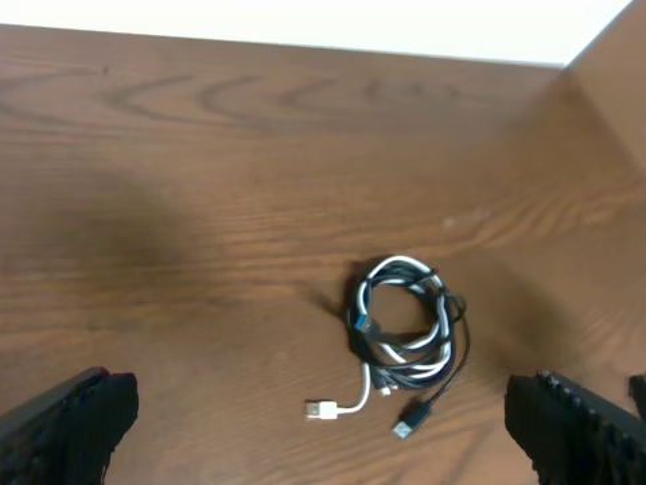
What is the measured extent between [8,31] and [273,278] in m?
0.371

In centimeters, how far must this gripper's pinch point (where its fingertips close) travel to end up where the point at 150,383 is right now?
28.9

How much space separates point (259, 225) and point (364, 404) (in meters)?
0.200

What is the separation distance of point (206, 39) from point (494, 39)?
1.679 feet

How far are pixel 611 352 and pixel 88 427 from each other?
64.2 centimetres

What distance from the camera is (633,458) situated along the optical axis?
62 mm

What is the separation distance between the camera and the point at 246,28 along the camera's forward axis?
22.06 inches

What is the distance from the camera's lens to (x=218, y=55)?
54.2 cm

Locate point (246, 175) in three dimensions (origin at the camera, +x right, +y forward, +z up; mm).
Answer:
(-81, 469, 71)

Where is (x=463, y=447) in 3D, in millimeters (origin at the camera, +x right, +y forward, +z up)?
(134, 413, -196)

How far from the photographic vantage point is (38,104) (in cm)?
41.8

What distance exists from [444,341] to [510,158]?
379mm

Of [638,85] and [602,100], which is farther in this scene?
[602,100]

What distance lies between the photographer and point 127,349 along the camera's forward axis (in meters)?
0.345

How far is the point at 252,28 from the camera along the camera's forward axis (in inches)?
22.17

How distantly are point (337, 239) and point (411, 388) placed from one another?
170 millimetres

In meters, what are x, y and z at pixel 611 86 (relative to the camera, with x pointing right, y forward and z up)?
(0.568, 0.848, 0.306)

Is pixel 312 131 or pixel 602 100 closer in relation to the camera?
pixel 312 131

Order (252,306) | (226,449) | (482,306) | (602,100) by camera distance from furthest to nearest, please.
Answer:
(602,100), (482,306), (252,306), (226,449)

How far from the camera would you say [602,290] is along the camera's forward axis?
0.608 meters

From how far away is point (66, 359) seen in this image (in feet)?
1.069

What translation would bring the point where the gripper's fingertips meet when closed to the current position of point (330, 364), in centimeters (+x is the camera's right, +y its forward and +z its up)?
(0.7, 30.9, -7.9)

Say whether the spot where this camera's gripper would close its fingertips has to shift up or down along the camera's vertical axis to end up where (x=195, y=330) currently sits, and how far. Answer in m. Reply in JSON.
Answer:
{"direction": "down", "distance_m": 0.041}

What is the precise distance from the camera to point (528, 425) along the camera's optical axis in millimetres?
87

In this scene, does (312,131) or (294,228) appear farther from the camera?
(312,131)

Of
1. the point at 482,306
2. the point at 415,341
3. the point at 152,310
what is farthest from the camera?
the point at 482,306

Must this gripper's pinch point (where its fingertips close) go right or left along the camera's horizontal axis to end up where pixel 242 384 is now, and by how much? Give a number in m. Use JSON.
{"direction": "left", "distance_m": 0.066}
